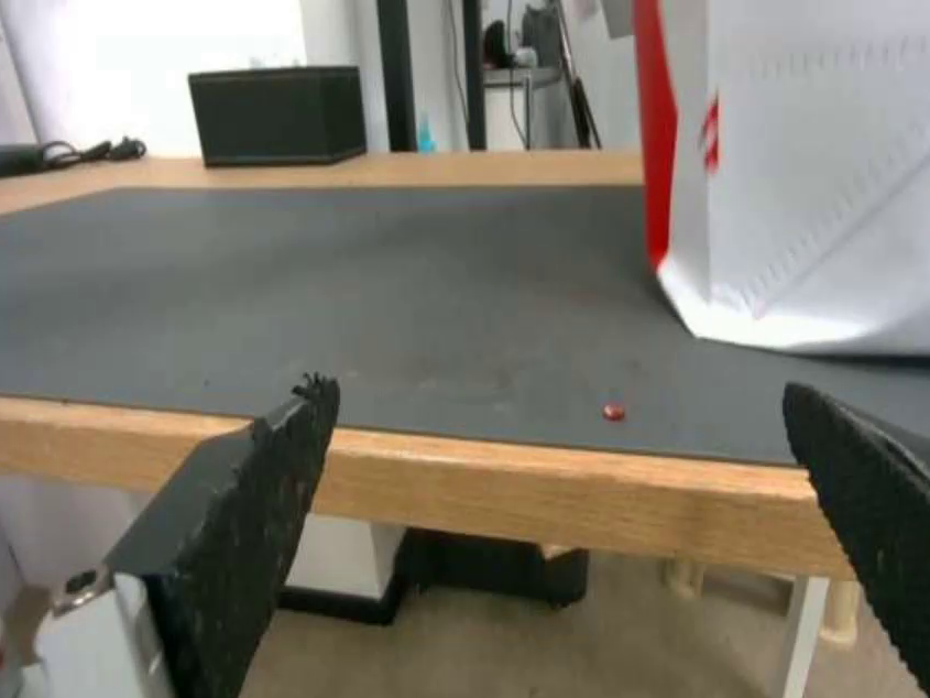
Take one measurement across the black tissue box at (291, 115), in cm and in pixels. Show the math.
Physical size ≈ 22.7 cm
Edge pixels: (197, 121), (362, 112)
Size in the image = √((362 − 197)² + (121 − 112)²) = 165 px
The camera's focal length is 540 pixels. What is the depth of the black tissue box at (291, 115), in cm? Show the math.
Depth = focal length × physical size ÷ size in the image = 540 × 22.7 ÷ 165 = 74.3 cm
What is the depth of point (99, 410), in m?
0.249
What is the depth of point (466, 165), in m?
0.710
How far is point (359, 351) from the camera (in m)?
0.277
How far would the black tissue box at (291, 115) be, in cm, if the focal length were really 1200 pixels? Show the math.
Depth = focal length × physical size ÷ size in the image = 1200 × 22.7 ÷ 165 = 165.1 cm
